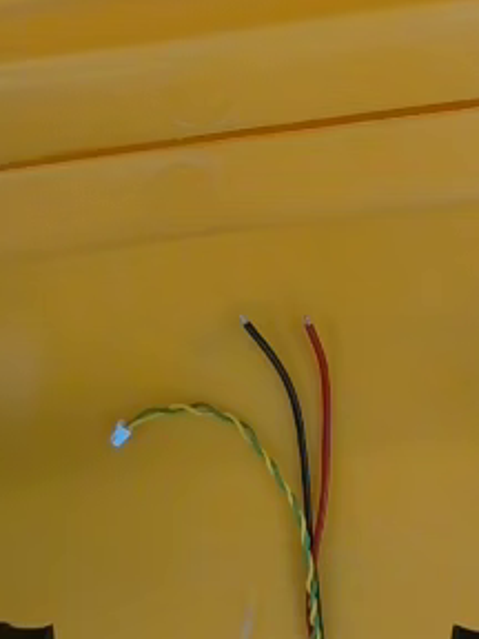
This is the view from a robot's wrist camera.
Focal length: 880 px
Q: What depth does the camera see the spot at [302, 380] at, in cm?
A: 21.9 centimetres
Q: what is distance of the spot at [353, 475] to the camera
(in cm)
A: 23.0 centimetres
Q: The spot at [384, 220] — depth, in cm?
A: 20.0 centimetres
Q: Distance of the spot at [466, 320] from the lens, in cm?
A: 21.0 centimetres
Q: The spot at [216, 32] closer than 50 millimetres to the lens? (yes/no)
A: no
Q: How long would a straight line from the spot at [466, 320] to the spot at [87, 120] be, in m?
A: 0.115 metres
